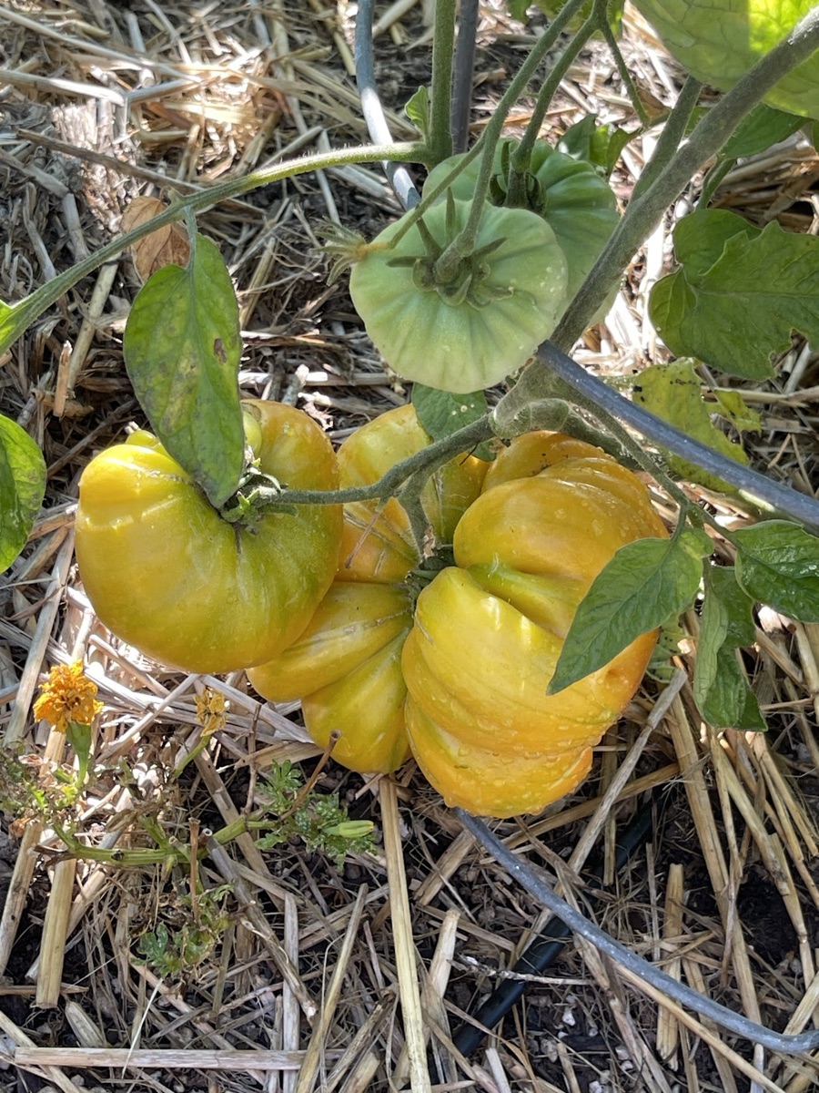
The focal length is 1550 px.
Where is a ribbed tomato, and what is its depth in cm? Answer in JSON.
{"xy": [471, 623], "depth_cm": 52.9}
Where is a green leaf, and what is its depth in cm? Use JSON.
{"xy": [190, 366], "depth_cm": 44.6}
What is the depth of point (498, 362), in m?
0.457
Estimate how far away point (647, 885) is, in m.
0.631
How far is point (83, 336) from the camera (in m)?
0.724
